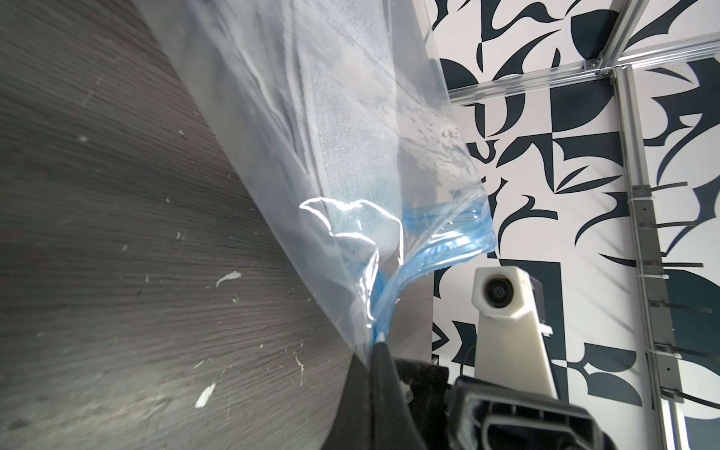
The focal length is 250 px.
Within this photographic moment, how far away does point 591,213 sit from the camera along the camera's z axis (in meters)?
0.608

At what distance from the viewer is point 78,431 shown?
97mm

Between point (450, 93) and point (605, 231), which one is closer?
point (605, 231)

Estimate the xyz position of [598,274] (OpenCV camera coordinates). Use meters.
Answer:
(0.532, 0.124, 0.578)

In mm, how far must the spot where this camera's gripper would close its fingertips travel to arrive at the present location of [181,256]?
106

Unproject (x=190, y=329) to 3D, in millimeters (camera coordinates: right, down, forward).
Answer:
(-93, 56, 133)

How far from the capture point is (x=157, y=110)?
0.121 m

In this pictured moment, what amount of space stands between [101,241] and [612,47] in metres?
0.922

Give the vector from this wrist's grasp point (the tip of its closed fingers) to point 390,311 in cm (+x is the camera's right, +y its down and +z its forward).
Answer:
(1.1, -1.0, 2.0)

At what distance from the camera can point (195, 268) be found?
5.34 inches

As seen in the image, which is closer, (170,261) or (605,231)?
(170,261)

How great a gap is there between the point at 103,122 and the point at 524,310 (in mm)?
233

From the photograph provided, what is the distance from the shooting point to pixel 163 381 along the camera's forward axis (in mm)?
122

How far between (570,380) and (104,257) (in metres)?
0.792

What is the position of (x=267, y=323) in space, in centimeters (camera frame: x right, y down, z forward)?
(-7.0, 7.1, 17.8)

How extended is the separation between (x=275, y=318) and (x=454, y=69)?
2.603 ft

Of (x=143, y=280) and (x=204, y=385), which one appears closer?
(x=143, y=280)

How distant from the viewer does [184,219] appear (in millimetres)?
131

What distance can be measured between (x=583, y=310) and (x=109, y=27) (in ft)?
2.669

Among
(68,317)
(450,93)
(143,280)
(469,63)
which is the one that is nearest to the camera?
(68,317)

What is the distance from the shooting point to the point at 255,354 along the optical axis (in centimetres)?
16.9

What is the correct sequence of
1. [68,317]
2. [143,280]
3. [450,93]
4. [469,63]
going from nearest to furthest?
[68,317]
[143,280]
[469,63]
[450,93]

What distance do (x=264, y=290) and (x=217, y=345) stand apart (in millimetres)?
41

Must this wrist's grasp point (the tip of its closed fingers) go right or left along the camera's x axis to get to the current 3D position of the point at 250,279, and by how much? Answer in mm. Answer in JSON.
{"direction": "left", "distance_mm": 77}

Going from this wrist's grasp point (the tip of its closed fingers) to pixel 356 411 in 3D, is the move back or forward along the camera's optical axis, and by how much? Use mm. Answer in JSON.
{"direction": "back", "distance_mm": 31}

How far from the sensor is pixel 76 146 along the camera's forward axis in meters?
0.097

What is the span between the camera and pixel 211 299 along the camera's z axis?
0.143m
